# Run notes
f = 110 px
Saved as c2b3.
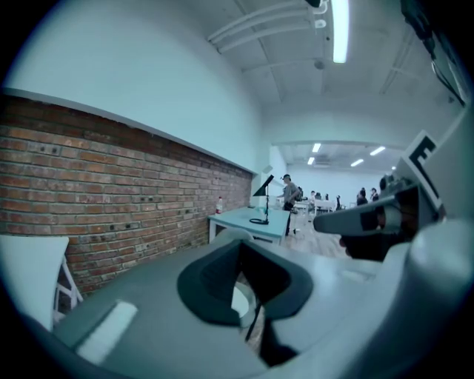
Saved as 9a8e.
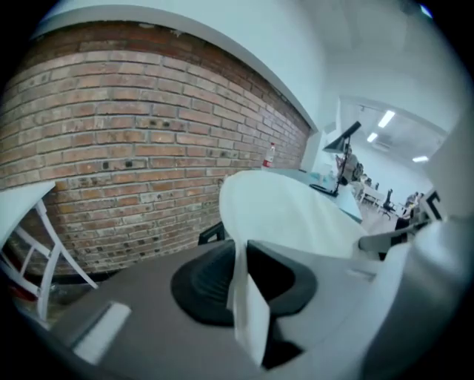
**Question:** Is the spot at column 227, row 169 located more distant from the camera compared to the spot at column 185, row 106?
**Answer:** yes

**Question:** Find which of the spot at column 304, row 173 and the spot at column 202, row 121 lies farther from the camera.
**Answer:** spot at column 304, row 173

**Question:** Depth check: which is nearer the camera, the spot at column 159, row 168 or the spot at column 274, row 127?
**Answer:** spot at column 159, row 168

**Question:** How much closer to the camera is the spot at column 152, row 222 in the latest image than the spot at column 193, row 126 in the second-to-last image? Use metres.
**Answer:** 0.27

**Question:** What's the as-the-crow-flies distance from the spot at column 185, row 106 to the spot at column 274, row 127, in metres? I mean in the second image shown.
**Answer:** 0.75

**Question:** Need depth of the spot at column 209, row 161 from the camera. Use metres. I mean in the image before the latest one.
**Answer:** 1.20

